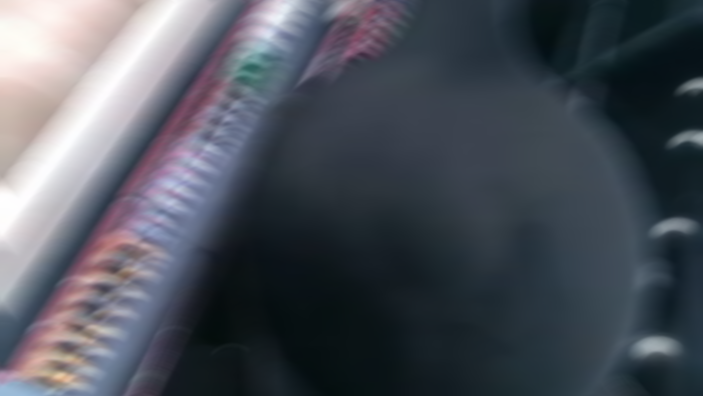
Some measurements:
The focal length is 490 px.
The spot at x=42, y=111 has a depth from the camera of 20.2 inches.
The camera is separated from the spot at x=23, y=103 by 19.9 inches.
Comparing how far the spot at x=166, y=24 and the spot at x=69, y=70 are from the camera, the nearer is the spot at x=166, y=24.
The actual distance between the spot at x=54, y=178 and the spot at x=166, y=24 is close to 7.4 inches.
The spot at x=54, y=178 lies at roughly 14.7 inches from the camera.
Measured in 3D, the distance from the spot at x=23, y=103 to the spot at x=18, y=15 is 4.3 inches.
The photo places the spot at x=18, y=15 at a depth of 20.9 inches.
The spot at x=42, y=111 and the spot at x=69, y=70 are 2.4 inches apart.
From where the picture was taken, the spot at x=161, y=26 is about 18.2 inches away.
